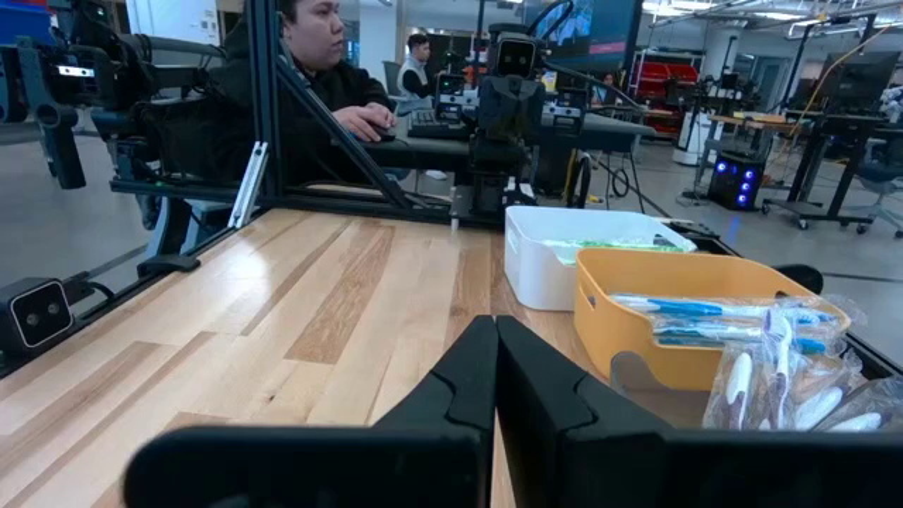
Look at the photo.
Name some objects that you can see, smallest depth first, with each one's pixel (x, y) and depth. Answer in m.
1. wrapped toothbrush: [771, 409], 0.266 m
2. wrapped toothbrush: [728, 404], 0.280 m
3. wrapped toothbrush: [876, 405], 0.281 m
4. wrapped toothbrush: [823, 383], 0.294 m
5. wrapped toothbrush: [804, 311], 0.357 m
6. black camera: [35, 315], 0.357 m
7. yellow plastic bin: [607, 329], 0.380 m
8. wrapped toothbrush: [669, 332], 0.392 m
9. white plastic bin: [536, 273], 0.490 m
10. computer monitor: [597, 35], 0.971 m
11. computer monitor: [857, 83], 3.852 m
12. black computer tower: [737, 179], 4.525 m

